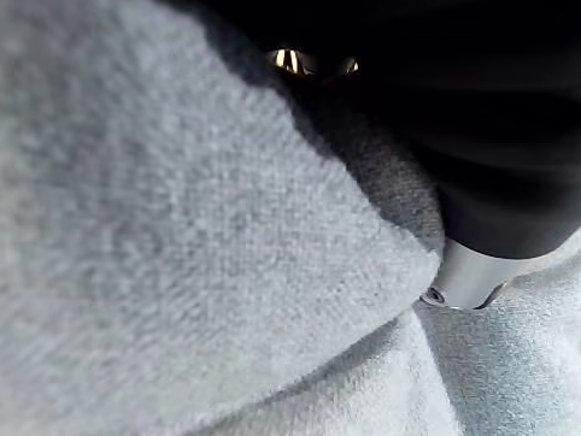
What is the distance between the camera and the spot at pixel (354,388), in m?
0.071 m
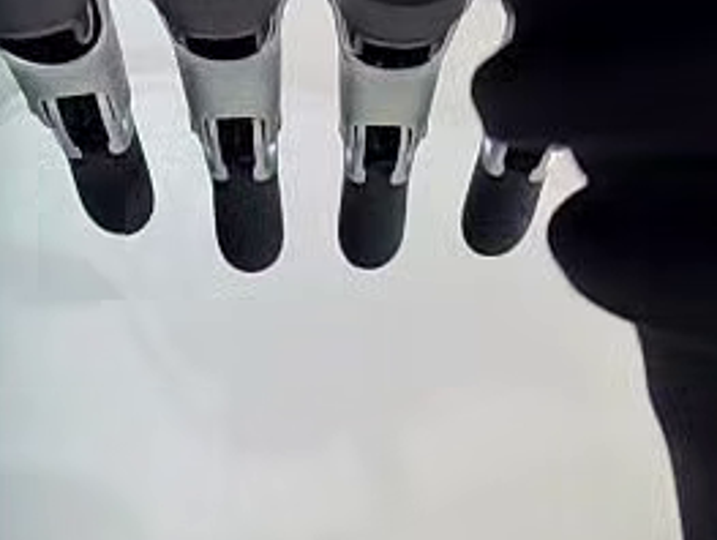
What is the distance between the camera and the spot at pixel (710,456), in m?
0.067 m
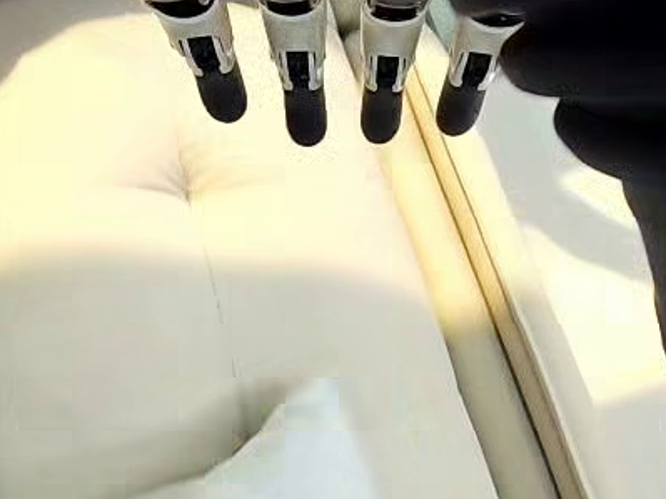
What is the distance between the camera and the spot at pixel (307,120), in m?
0.187 m
